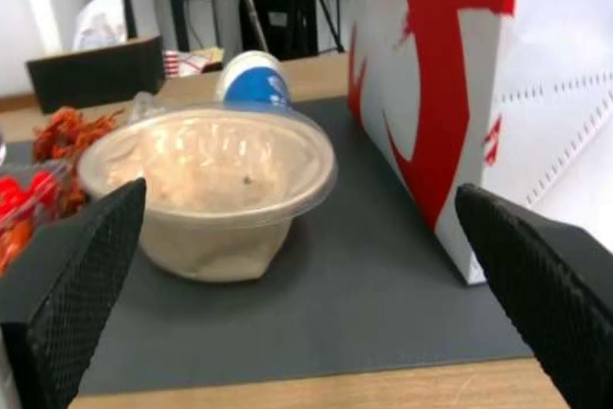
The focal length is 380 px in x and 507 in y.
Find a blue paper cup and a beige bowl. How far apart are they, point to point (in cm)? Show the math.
Blue paper cup: at (252, 81), depth: about 40.3 cm
Beige bowl: at (211, 182), depth: about 34.5 cm
Difference in the image plane: about 8.7 cm
Depth difference = 40.3 - 34.5 = 5.8 cm
Distance = sqrt(difference in the image plane^2 + depth difference^2) = sqrt(8.7^2 + 5.8^2) = 10.5 cm
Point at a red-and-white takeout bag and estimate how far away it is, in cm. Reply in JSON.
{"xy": [483, 50], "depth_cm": 20.6}
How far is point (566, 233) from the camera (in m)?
0.087
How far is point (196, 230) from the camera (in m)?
0.240
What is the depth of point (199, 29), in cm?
181.3
